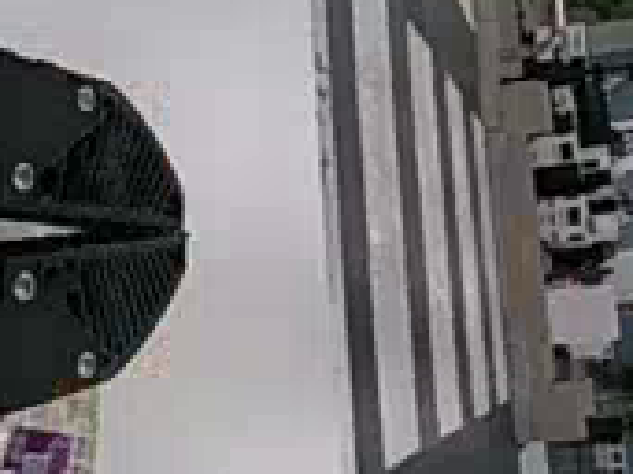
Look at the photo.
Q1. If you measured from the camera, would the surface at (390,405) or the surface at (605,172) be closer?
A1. surface at (390,405)

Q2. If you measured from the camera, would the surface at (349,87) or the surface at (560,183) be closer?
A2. surface at (349,87)

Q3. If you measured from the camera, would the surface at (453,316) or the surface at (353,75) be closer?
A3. surface at (353,75)

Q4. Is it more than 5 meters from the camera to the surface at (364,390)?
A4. no

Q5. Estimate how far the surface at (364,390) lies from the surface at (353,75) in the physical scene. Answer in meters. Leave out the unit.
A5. 1.28

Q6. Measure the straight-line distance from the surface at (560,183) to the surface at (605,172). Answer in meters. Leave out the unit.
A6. 0.82

